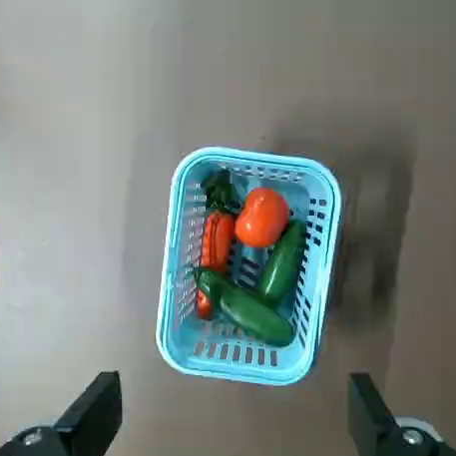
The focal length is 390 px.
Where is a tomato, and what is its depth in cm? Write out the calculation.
Location: (263, 218)
Edges: (250, 247), (276, 191)
Apparent size = √((276 − 250)² + (247 − 191)²) = 62 px
Actual size ≈ 8.5 cm
Depth = focal length × actual size ÷ apparent size = 390 × 8.5 ÷ 62 = 53.5 cm
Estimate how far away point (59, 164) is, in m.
0.598
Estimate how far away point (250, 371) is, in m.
0.473
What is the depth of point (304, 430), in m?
0.644
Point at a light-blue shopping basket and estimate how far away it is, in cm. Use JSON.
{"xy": [236, 366], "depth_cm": 47.7}
